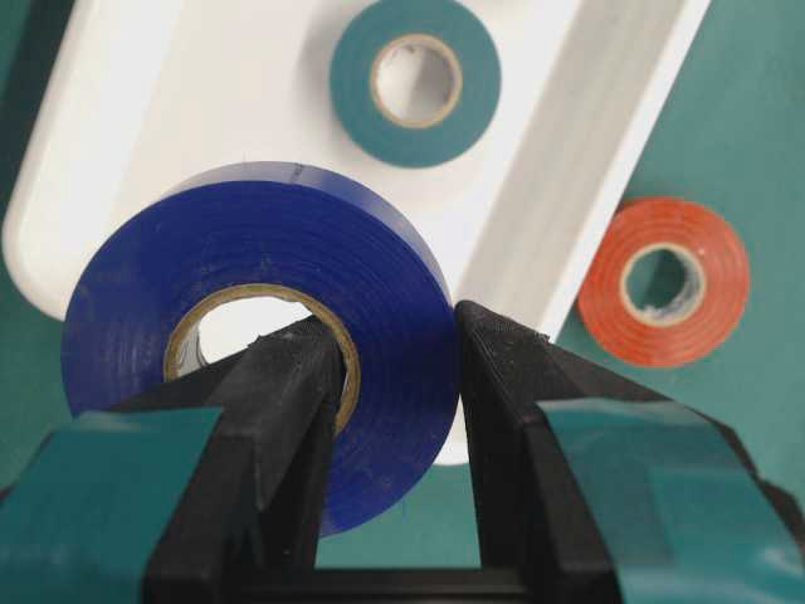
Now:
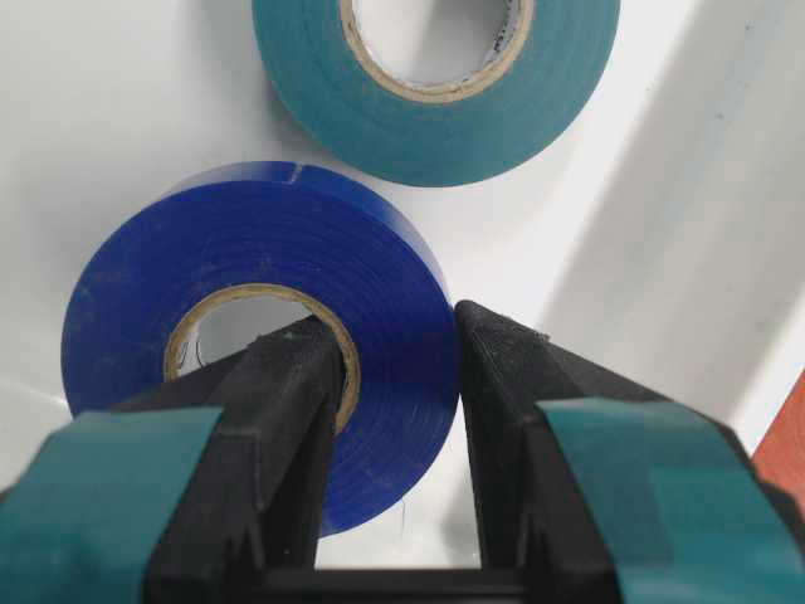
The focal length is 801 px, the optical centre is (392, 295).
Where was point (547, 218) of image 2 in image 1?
[478, 190]
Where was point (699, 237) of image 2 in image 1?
[555, 196]
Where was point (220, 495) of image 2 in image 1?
on the gripper
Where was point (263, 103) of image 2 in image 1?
[331, 132]
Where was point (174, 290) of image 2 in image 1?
moved
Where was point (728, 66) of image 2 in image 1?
[566, 110]
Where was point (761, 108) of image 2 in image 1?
[582, 130]
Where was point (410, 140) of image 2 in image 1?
[405, 145]
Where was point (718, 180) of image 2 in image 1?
[564, 167]
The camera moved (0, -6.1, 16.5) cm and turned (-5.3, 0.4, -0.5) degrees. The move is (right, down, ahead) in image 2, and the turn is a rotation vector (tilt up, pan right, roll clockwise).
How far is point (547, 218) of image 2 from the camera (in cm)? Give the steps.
In image 1: (478, 190)
Lens distortion: small
Without the rotation = (478, 190) rotated by (5.3, -0.4, 0.5) degrees = (475, 114)
Parallax in y = 114 - 218 = -104 px
Pixels from centre = 114 - 295 = -181 px
Depth = (focal length * move down - pixels from centre * move ahead) / parallax = (801 * (-6.1) - (-181) * 16.5) / (-104) = (-4886.1 - (-2986.5)) / (-104) = -1899.6 / (-104) = 18.3 cm
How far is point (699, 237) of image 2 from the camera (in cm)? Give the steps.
In image 1: (555, 196)
Lens distortion: small
Without the rotation = (555, 196) rotated by (5.3, -0.4, 0.5) degrees = (553, 121)
Parallax in x = 553 - 699 = -146 px
Pixels from centre = 553 - 392 = 161 px
Depth = (focal length * move right - pixels from centre * move ahead) / parallax = (801 * 0 - 161 * 16.5) / (-146) = (0 - 2656.5) / (-146) = -2656.5 / (-146) = 18.2 cm
